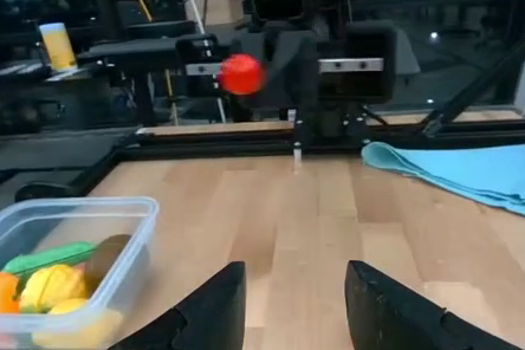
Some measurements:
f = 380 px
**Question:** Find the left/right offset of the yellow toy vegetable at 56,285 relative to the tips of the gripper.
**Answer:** 18.4 centimeters to the left.

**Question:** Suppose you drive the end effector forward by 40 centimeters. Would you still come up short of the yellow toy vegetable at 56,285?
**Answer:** No.

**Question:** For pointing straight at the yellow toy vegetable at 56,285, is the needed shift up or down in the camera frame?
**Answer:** Down.

